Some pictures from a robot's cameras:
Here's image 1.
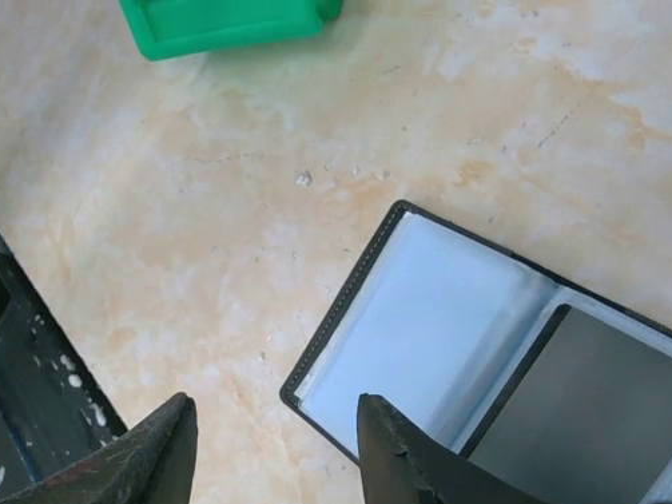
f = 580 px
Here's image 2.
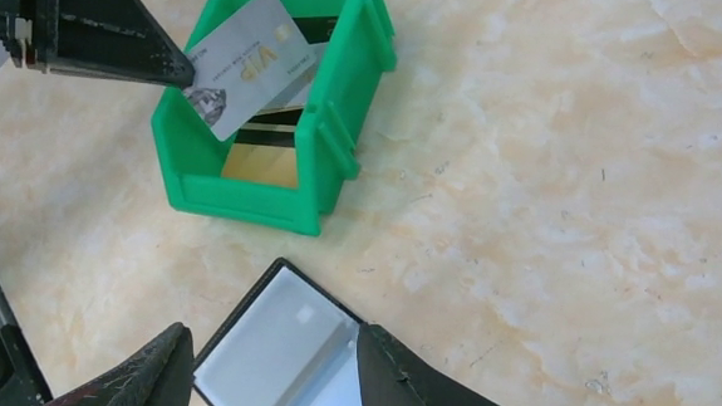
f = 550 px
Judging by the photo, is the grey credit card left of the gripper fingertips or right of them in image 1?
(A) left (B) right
B
